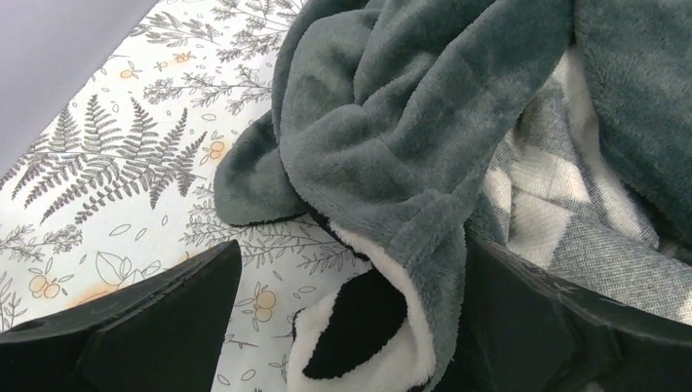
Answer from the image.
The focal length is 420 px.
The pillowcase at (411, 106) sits 7.1 in from the camera.
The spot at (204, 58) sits 12.5 in from the camera.
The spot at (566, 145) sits 7.7 in from the camera.
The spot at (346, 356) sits 6.4 in from the camera.
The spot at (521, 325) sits 3.9 in from the camera.
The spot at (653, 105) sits 6.8 in from the camera.
